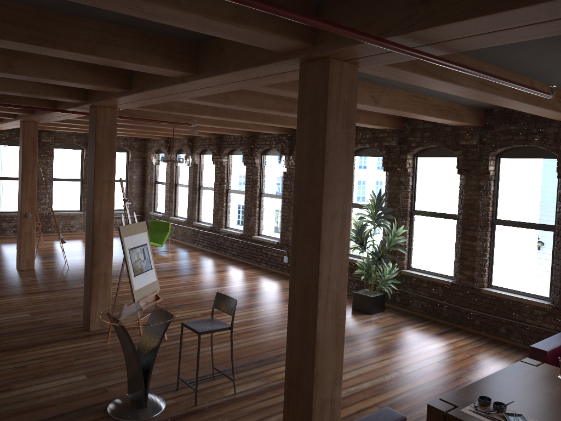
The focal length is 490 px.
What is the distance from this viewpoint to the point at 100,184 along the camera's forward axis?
663 centimetres

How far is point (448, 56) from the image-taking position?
3998 mm

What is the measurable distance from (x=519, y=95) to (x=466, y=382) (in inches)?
128

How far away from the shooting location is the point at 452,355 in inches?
252

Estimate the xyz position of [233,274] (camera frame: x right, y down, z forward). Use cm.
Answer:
(-102, 189, 1058)

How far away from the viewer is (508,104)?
16.5 feet

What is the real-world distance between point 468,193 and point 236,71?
199 inches

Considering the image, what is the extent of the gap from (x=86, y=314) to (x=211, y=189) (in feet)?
23.4

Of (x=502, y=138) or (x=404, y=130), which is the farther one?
(x=404, y=130)

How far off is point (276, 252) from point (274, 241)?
25 centimetres

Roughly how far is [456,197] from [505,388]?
4116 mm

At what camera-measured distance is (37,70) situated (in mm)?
4718

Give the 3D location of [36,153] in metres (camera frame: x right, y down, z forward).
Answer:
(-5.09, -0.71, 10.12)

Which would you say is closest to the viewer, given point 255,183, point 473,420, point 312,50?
point 312,50

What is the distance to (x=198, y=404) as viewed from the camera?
15.7 feet

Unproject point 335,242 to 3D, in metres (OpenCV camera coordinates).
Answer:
(0.37, 0.36, 3.27)

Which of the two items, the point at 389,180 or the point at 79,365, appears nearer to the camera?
the point at 79,365

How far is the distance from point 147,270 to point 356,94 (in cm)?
411

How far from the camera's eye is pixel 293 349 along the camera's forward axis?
337 cm

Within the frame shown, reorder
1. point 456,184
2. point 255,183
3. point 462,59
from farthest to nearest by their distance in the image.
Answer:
point 255,183
point 456,184
point 462,59

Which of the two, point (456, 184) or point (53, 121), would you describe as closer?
point (456, 184)

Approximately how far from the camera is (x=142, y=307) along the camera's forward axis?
15.7 ft

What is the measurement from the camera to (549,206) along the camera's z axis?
6780 millimetres
